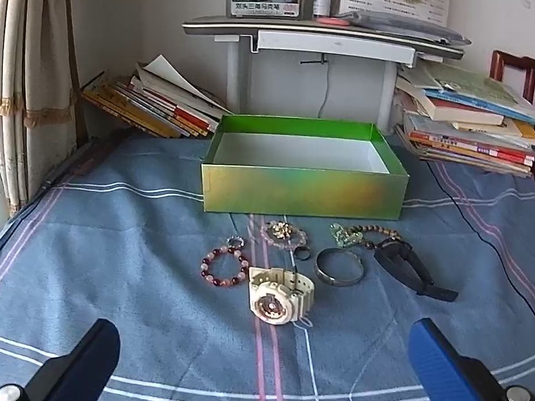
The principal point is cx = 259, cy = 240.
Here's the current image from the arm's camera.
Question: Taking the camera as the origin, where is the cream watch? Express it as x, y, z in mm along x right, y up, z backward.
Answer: (16, -67, -312)

